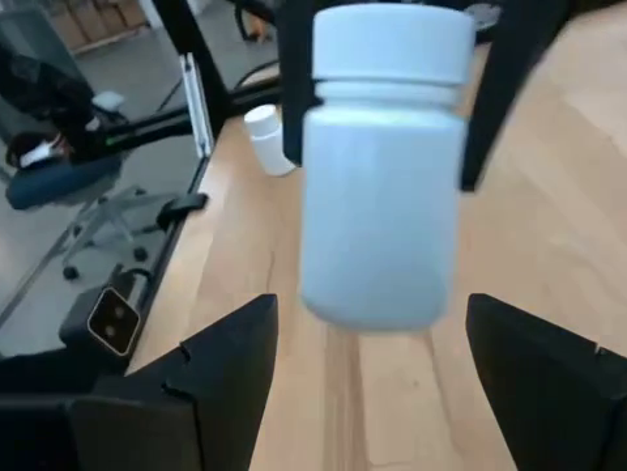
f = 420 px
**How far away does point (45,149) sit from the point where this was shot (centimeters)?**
189.1 centimeters or so.

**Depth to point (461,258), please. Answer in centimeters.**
Roughly 30.4 centimeters.

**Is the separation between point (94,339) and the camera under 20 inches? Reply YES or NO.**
YES

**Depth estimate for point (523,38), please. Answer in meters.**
I'd say 0.088 meters.

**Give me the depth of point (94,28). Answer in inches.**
Roughly 218.9 inches from the viewpoint.

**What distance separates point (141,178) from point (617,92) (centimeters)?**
Just about 253.8 centimeters.

